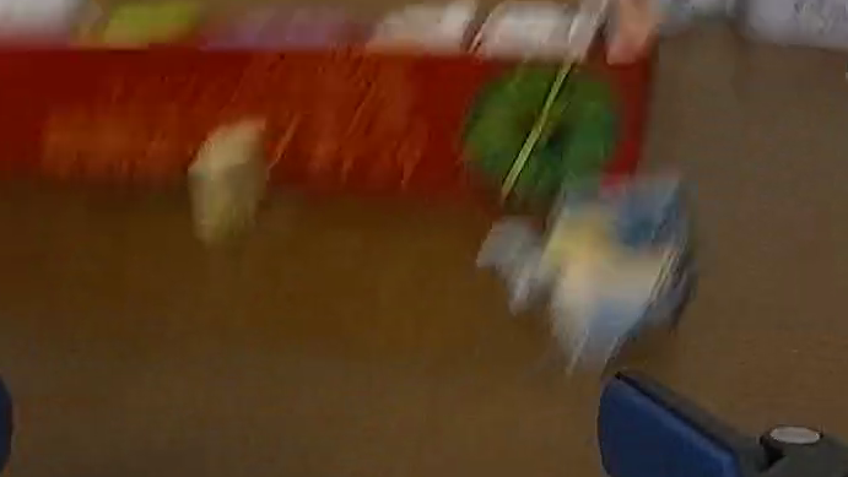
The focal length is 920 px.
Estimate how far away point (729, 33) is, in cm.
56.2
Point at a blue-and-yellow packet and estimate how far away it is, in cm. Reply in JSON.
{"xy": [614, 259], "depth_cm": 27.0}
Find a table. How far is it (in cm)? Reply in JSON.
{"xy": [306, 321], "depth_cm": 28.5}
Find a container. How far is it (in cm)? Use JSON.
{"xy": [255, 113], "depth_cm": 34.2}
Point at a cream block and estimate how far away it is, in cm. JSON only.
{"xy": [226, 193], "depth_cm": 33.7}
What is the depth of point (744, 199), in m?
0.348
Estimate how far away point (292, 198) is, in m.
0.359
